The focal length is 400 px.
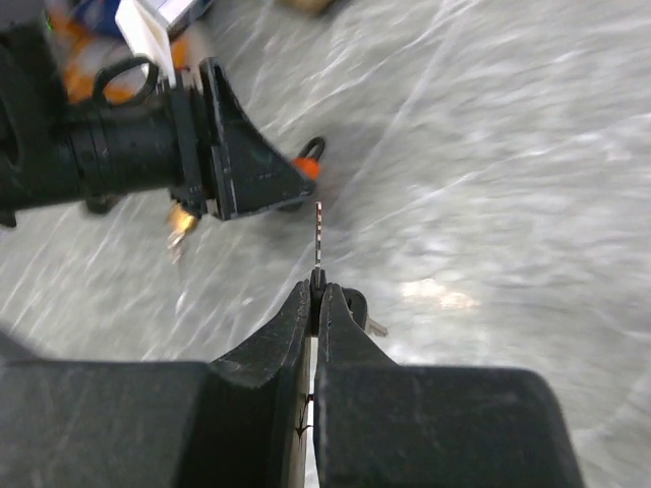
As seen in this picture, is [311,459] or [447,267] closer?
[311,459]

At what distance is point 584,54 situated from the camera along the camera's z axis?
0.27 meters

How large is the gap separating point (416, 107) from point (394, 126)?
0.02 metres

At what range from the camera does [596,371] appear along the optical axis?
213 mm

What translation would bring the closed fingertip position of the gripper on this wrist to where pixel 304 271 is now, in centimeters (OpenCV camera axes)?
(-1.8, 0.6, 18.2)

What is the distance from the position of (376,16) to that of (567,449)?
16.50 inches

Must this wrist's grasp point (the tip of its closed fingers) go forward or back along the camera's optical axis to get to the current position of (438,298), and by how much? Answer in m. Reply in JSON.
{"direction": "forward", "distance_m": 0.119}

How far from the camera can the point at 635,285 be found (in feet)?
0.71

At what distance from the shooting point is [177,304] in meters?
0.40

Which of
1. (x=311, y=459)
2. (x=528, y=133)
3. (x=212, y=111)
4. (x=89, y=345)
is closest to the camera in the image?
(x=311, y=459)

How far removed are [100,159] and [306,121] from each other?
198 mm

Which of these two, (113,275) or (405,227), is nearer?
(405,227)

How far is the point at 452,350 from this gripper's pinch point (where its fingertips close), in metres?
0.14

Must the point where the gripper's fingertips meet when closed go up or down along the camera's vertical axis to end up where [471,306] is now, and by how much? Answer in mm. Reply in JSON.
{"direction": "down", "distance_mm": 23}

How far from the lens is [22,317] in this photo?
21.86 inches

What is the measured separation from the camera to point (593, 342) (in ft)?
0.71

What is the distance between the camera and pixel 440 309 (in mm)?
265

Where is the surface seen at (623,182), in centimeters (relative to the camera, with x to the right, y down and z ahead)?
(17.1, -3.5, 23.3)

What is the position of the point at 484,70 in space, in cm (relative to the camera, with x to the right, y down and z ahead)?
(11.6, -13.1, 30.3)

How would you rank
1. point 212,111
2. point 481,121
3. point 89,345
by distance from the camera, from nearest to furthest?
point 212,111, point 481,121, point 89,345

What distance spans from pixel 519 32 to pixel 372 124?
12.9 cm

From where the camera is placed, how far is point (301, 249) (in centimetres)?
34.0

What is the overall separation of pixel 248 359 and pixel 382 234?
234 millimetres

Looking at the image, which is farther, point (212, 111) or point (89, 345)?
point (89, 345)

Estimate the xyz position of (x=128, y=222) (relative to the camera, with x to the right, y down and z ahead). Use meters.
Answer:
(-0.251, -0.024, 0.488)

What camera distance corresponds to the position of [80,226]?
548 millimetres

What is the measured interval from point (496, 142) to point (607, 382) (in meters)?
0.16
